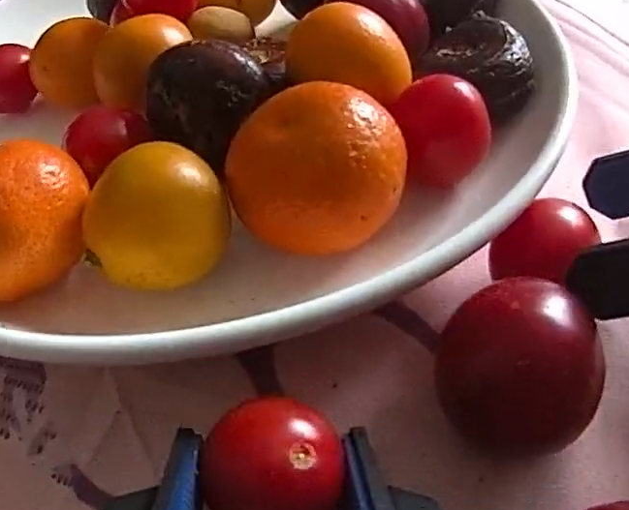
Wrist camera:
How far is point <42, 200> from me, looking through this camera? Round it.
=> Maybe 0.13 m.
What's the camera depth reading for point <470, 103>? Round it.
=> Point <470, 103> sits about 0.15 m away.
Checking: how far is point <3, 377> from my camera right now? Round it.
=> Roughly 0.15 m from the viewpoint.
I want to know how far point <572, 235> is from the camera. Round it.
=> About 0.14 m.
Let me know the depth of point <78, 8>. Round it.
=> It's about 0.26 m away.
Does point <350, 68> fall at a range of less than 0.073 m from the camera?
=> nope
